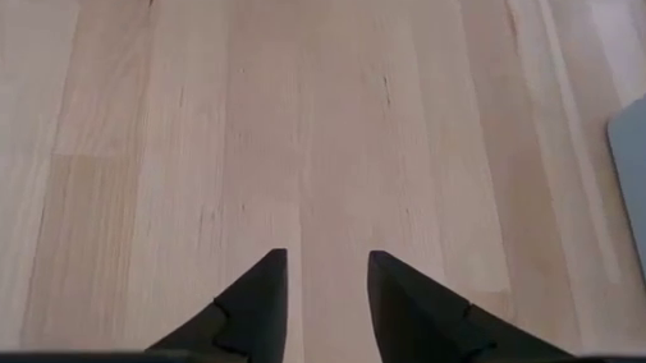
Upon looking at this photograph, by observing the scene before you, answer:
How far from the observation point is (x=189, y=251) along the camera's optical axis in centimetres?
22.3

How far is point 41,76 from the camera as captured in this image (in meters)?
0.233

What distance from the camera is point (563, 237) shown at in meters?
0.303

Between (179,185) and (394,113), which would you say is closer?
(179,185)

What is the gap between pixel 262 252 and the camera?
235 mm

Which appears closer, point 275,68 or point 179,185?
point 179,185

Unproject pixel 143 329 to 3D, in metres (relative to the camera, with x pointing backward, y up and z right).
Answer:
(-0.203, -0.075, -0.091)

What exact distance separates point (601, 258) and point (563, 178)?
0.063 meters

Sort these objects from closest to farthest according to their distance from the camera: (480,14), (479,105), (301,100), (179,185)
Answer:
(179,185) < (301,100) < (479,105) < (480,14)

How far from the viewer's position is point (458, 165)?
298 mm

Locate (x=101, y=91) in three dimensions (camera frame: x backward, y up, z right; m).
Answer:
(-0.240, 0.054, -0.132)

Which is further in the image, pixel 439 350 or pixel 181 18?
pixel 181 18

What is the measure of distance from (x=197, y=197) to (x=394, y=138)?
13.8cm

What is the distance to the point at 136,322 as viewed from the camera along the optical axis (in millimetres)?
202

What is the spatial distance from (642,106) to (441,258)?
19.9 centimetres

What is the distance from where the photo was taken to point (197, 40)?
0.272 meters

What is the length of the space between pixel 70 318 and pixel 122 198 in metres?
0.067

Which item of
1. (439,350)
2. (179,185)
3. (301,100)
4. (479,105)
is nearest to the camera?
(439,350)

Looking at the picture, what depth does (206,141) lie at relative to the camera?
9.80 inches

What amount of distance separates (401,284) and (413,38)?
282 millimetres

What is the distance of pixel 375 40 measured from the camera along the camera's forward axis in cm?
31.7

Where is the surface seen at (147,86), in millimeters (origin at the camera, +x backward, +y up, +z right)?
(-250, 59, -108)

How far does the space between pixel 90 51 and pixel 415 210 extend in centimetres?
22.7
